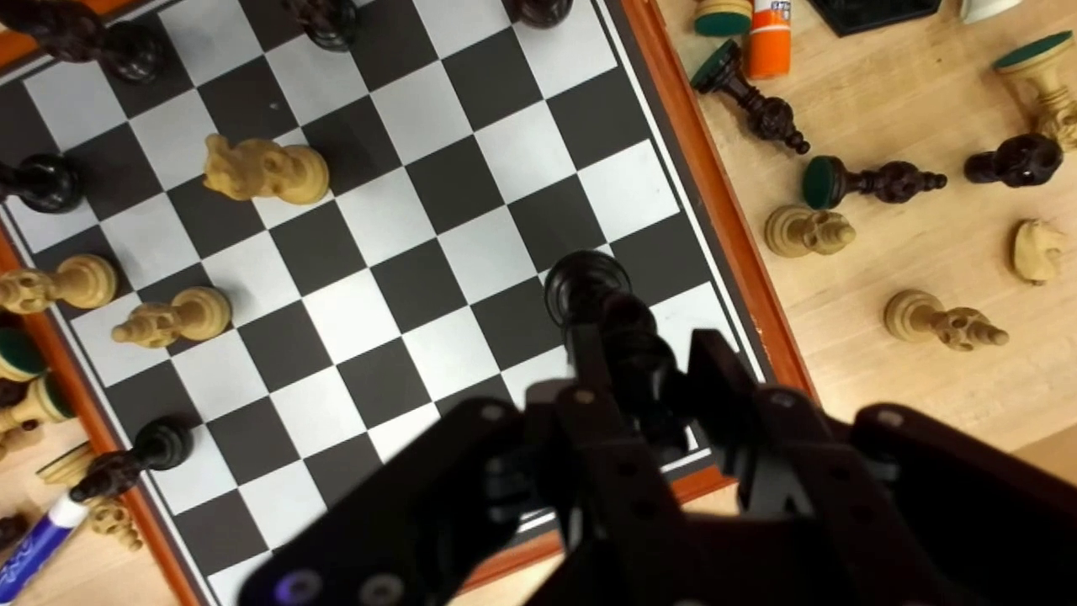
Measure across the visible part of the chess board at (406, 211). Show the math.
Physical size ~ 34.0 cm
Edges: (65, 354), (663, 105)
Apparent size = sqrt((663 - 65)**2 + (354 - 105)**2) = 648 px
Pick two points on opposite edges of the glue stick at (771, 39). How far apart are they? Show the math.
Physical size ~ 1.9 cm
Edges: (749, 39), (790, 39)
Apparent size = 790 - 749 = 41 px
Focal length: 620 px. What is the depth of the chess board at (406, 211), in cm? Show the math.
Depth = focal length * physical size / apparent size = 620 * 34.0 / 648 = 32.5 cm
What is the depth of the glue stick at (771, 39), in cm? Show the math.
Depth = focal length * physical size / apparent size = 620 * 1.9 / 41 = 28.7 cm
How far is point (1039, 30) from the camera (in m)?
0.32
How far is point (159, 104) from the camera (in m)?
0.31
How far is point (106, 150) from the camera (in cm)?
31.6
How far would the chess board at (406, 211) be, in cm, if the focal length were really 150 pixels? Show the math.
Depth = focal length * physical size / apparent size = 150 * 34.0 / 648 = 7.9 cm
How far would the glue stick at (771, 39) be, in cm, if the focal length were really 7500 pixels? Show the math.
Depth = focal length * physical size / apparent size = 7500 * 1.9 / 41 = 347.6 cm
